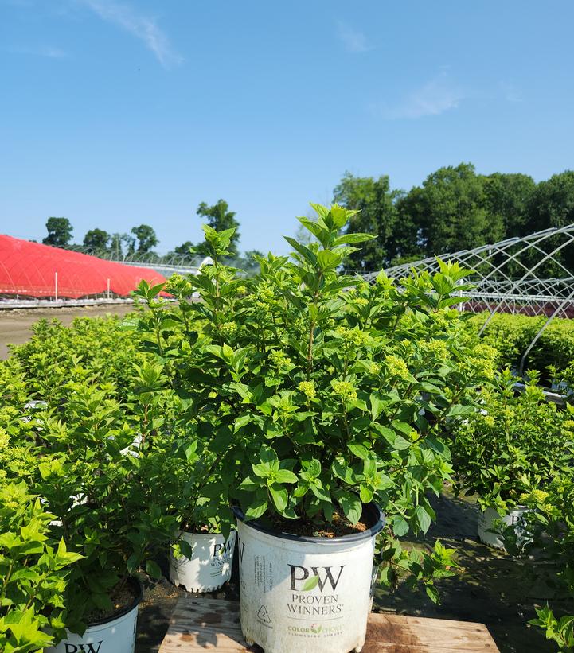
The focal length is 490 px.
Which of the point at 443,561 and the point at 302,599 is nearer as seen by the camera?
the point at 302,599

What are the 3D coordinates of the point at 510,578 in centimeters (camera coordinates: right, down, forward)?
(167, 188, 362)

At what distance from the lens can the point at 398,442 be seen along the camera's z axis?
1697 millimetres

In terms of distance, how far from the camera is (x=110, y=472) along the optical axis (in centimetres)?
228

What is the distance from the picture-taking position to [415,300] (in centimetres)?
206

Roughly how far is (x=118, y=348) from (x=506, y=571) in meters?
4.20

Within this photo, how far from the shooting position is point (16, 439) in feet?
8.74

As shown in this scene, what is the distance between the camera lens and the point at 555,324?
1091 cm

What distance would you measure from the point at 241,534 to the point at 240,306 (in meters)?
0.91

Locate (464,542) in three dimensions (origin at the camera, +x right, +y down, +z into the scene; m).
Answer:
(1.53, 1.87, 4.18)

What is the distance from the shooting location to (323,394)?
5.57 feet

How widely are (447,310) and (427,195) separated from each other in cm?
5116

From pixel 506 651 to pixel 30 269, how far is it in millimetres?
29607

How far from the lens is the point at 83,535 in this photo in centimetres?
224

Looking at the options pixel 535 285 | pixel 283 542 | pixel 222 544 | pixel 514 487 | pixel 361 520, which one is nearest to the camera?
pixel 283 542

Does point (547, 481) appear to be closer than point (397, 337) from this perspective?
No

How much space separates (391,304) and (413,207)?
52.3m

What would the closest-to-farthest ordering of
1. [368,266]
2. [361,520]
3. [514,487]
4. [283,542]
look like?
[283,542] → [361,520] → [514,487] → [368,266]

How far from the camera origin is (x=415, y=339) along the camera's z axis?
76.4 inches

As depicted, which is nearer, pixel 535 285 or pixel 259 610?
pixel 259 610

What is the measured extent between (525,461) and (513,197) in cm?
5085

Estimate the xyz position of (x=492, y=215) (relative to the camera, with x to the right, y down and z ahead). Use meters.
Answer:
(20.58, -11.17, 48.62)

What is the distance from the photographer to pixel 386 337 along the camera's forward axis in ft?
6.49
